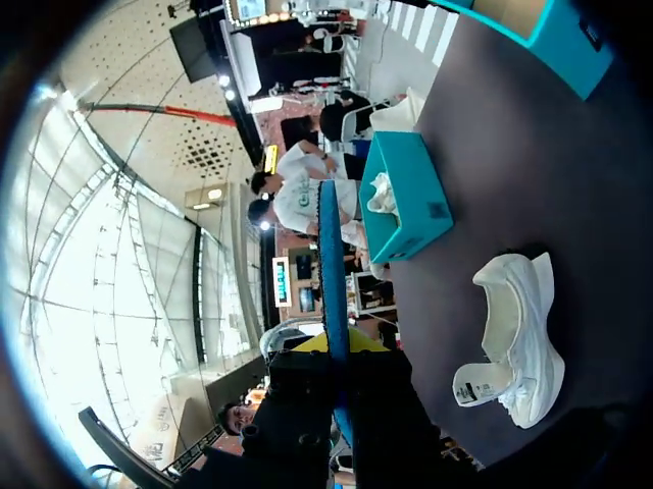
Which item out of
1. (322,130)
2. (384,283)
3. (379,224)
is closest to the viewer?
(379,224)

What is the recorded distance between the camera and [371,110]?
193.3 cm

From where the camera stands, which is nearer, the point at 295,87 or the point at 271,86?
the point at 295,87

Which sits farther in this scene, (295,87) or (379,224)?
(295,87)

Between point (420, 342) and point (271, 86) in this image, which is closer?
point (420, 342)

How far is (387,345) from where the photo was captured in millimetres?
2364

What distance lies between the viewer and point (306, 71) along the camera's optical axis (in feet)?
13.14

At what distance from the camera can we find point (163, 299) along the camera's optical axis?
399.0 centimetres

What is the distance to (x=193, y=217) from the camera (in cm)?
570.0

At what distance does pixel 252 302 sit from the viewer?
6.96m

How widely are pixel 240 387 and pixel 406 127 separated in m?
7.13

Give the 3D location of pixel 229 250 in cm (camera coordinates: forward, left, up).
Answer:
(630.8, 364.8, 1.4)

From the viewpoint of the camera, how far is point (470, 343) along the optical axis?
404 millimetres

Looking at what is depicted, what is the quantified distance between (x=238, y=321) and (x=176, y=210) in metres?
4.20

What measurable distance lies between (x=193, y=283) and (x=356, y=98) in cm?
635.4

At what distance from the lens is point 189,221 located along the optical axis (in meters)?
5.57

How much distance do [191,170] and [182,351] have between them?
18.319 feet

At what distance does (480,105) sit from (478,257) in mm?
308

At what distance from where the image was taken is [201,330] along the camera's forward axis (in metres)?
5.06

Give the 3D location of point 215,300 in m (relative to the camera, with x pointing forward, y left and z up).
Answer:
(5.867, 3.992, -1.575)

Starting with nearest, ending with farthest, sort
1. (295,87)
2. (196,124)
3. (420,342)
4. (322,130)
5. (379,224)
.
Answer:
(420,342), (379,224), (322,130), (295,87), (196,124)

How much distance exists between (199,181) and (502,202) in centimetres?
783.0

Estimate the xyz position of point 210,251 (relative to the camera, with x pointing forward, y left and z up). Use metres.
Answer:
(5.910, 4.139, -0.019)
